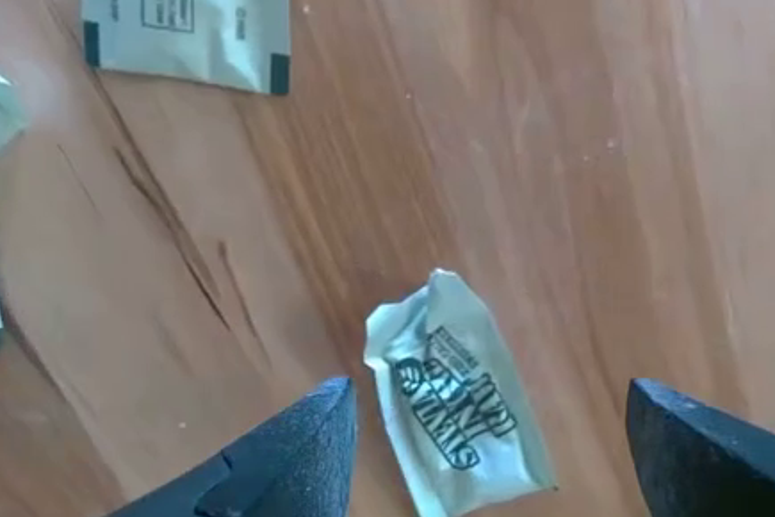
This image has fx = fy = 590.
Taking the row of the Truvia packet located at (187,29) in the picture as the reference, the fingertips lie below it.
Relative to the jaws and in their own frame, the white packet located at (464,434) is 1 centimeter left, 2 centimeters down and 2 centimeters forward.
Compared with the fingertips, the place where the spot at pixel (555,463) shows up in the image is lower.
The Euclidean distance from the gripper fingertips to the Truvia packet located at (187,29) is 9 centimeters.
